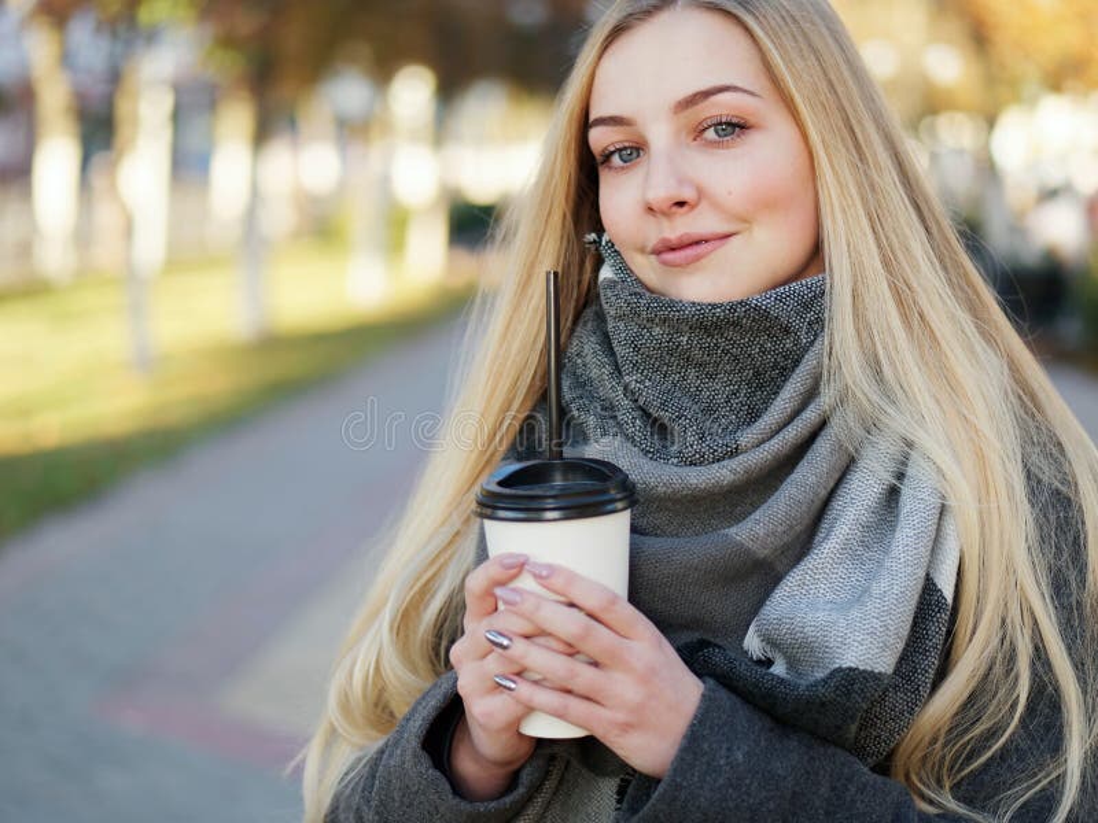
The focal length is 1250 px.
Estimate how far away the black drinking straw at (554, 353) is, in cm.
154.5
